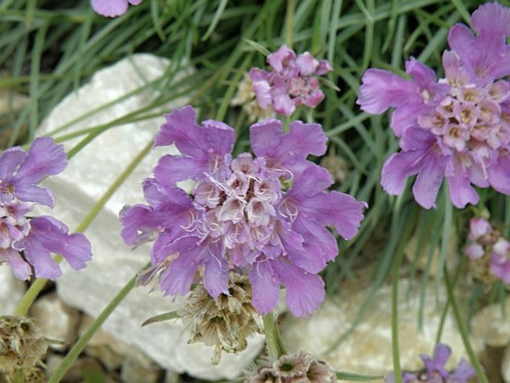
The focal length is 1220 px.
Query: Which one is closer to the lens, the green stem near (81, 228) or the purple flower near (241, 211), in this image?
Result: purple flower
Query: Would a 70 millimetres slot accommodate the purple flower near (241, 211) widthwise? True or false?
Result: True
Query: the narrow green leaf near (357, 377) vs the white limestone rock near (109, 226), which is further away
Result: white limestone rock
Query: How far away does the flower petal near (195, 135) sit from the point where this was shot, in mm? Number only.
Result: 199
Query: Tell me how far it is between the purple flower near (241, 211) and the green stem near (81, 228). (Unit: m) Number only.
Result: 0.048
